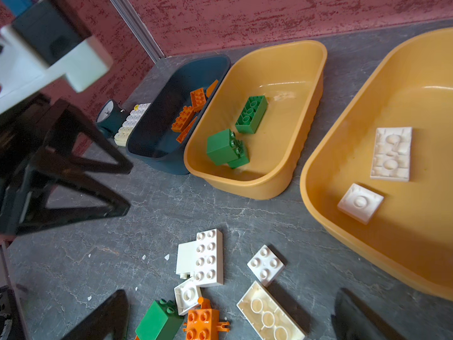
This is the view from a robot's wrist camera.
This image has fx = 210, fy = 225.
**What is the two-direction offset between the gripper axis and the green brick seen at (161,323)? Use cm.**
Left 7.8 cm, then down 15.4 cm.

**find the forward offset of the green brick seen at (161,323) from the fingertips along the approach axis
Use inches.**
3.4 in.

